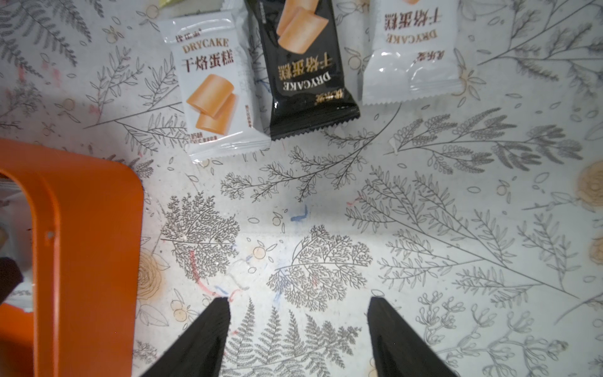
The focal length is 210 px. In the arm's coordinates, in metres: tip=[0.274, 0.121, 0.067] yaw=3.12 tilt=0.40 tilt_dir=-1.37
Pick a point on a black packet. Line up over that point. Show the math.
Black packet: at (306, 109)
Where the gripper would land: (307, 258)
Error right in the image ≈ 0.000 m
Error up in the image ≈ 0.092 m
Image right, in the arm's axes = (cos(yaw), sin(yaw)) = (cos(3.12), sin(3.12)) = (-1.000, 0.022)
Image up, in the arm's axes = (-sin(yaw), cos(yaw)) = (-0.022, -1.000)
Move = error right × image right + error up × image up = 0.000 × (-1.000, 0.022) + 0.092 × (-0.022, -1.000) = (-0.002, -0.092) m
Target = tip + move = (0.274, 0.121) + (-0.002, -0.092) = (0.272, 0.029) m
Length of the move = √((-0.002)² + (-0.092)²) = 0.092 m
Lined up to begin with (within 0.02 m)? 0.092 ≥ 0.02, so no
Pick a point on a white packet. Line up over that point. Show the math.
White packet: at (411, 69)
Where the gripper would land: (307, 258)
Error right in the image ≈ 0.060 m
Error up in the image ≈ 0.112 m
Image right, in the arm's axes = (cos(yaw), sin(yaw)) = (cos(3.12), sin(3.12)) = (-1.000, 0.022)
Image up, in the arm's axes = (-sin(yaw), cos(yaw)) = (-0.022, -1.000)
Move = error right × image right + error up × image up = 0.060 × (-1.000, 0.022) + 0.112 × (-0.022, -1.000) = (-0.062, -0.111) m
Target = tip + move = (0.274, 0.121) + (-0.062, -0.111) = (0.212, 0.010) m
Length of the move = √((-0.062)² + (-0.111)²) = 0.127 m
Lined up to begin with (within 0.02 m)? 0.127 ≥ 0.02, so no
